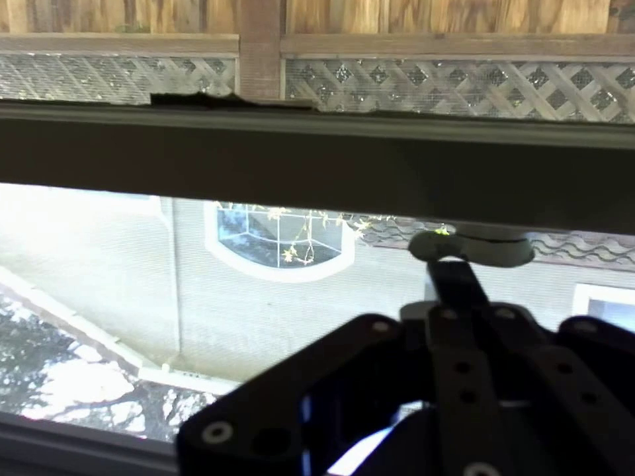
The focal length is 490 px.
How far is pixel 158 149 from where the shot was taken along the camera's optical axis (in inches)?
7.75

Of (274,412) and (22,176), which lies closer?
(274,412)

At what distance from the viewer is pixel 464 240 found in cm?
18.7

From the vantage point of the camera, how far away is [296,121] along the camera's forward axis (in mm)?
183

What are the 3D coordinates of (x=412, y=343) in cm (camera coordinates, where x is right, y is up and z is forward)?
(2.4, -2.7, 12.3)

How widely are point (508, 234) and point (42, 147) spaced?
7.63 inches

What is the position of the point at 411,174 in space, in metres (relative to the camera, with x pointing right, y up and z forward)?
(0.033, 0.022, 0.166)

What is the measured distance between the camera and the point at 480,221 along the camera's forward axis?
163mm

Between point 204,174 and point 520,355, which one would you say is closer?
point 520,355

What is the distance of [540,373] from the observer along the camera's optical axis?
0.09 meters

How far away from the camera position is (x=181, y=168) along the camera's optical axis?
0.20m

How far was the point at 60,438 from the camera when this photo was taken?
0.21m

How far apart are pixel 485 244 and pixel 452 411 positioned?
0.11 m

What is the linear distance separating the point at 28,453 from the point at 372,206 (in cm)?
17.3

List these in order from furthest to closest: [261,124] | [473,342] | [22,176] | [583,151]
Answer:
[22,176] → [261,124] → [583,151] → [473,342]

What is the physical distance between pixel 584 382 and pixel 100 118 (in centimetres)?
19.5

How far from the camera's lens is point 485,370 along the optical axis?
9.4 centimetres

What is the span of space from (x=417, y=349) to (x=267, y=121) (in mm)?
107

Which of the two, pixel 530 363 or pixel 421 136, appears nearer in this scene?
pixel 530 363

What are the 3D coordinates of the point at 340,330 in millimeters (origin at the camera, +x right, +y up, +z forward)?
(6, -23, 118)

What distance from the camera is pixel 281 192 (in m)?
0.18

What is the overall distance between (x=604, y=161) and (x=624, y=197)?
0.52 inches

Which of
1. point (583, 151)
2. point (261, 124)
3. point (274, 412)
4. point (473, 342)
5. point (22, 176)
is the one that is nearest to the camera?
point (274, 412)
